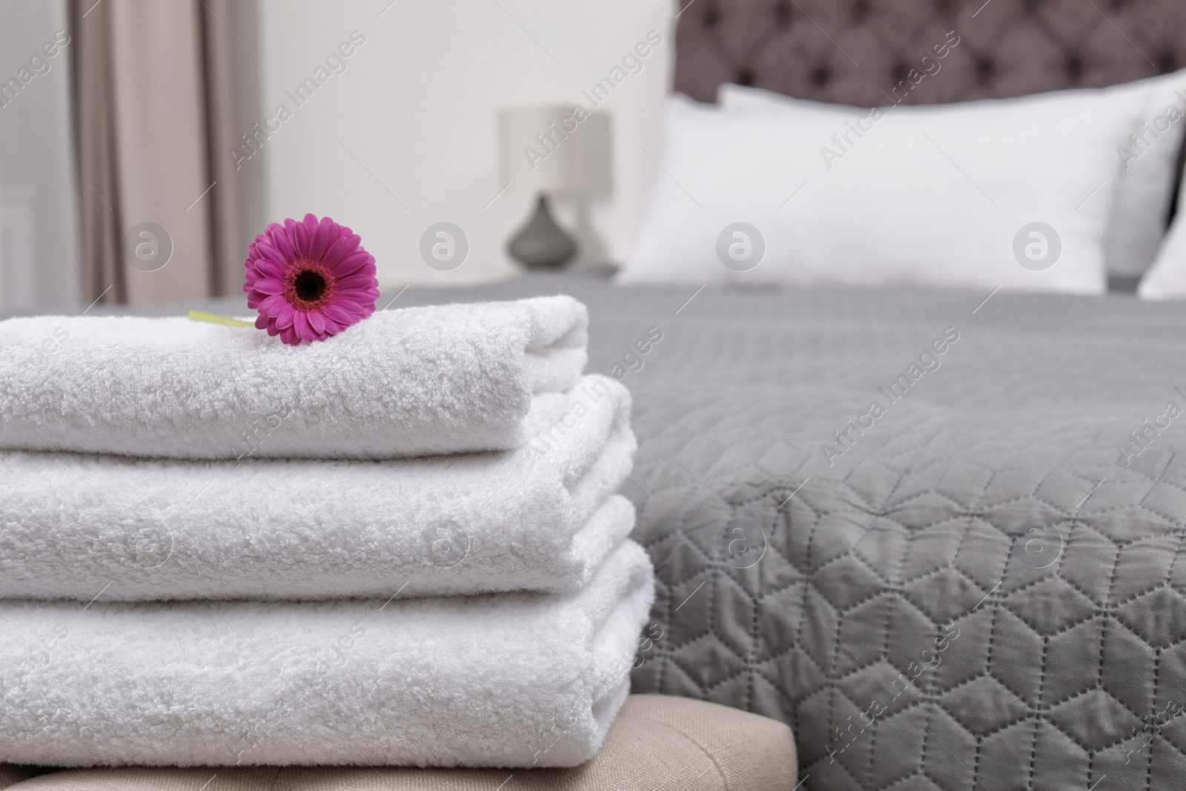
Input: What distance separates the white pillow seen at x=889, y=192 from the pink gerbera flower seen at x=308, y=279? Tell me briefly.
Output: Roughly 3.9 feet.
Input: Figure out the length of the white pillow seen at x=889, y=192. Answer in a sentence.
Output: My estimate is 2.2 feet.
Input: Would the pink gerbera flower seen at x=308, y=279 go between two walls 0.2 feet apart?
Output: Nope.
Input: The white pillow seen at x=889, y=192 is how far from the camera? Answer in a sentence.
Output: Its depth is about 7.5 feet.
